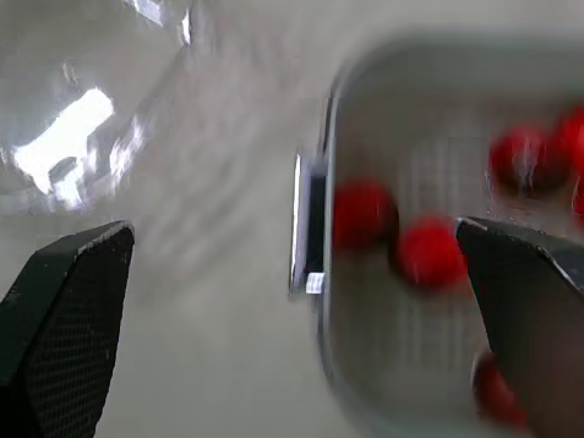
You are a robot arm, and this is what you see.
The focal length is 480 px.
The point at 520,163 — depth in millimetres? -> 197 mm
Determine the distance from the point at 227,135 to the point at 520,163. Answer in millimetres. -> 135 mm
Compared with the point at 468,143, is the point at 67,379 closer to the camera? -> Yes
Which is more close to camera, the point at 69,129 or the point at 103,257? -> The point at 103,257
